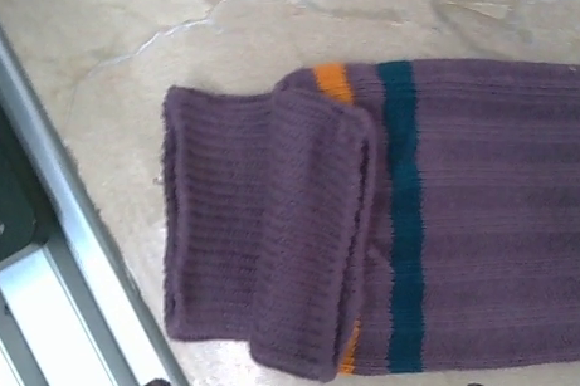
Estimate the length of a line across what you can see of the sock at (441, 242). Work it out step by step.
Physical span ~ 9.0 cm
Edges: (439, 61), (444, 369)
Span in the image = sqrt((444 - 439)**2 + (369 - 61)**2) = 308 px
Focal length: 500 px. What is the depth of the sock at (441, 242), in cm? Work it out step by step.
Depth = focal length * physical span / span in the image = 500 * 9.0 / 308 = 14.6 cm
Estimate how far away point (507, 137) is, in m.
0.142
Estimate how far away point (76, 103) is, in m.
0.162
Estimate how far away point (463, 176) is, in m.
0.143
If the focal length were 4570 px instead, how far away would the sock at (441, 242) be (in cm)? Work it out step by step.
Depth = focal length * physical span / span in the image = 4570 * 9.0 / 308 = 133.5 cm
